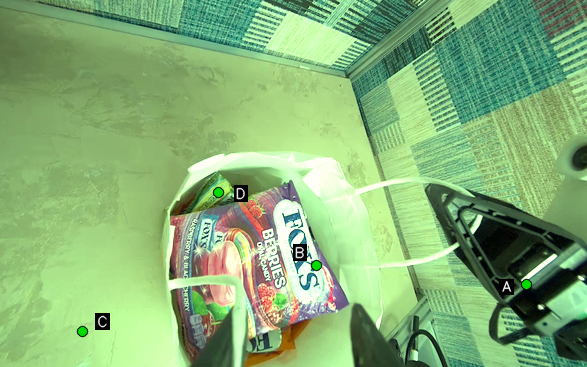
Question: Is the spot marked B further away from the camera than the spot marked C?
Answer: no

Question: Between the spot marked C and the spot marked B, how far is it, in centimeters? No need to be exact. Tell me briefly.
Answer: The spot marked B and the spot marked C are 30 cm apart.

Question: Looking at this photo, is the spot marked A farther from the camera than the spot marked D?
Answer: no

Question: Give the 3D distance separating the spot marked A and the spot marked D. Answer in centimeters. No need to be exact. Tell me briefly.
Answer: Between the spot marked A and the spot marked D, the distance is 28 cm.

